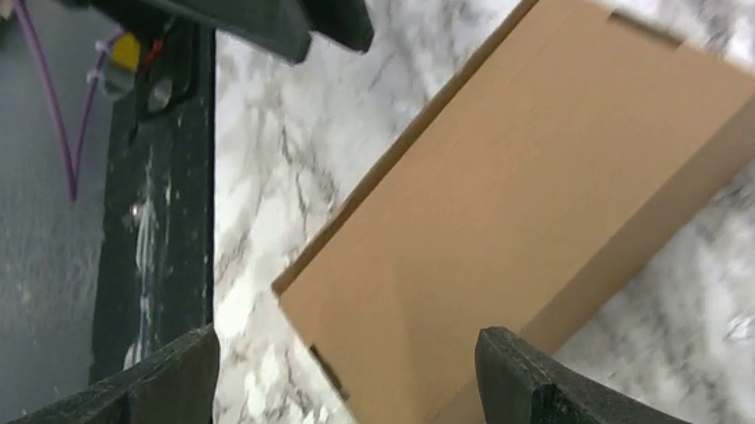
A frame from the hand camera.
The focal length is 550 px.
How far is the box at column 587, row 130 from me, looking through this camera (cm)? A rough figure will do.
It's roughly 19cm from the lens.
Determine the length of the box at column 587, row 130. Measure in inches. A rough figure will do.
That's around 7in.
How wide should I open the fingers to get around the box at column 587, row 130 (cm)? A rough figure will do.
Maybe 11cm.
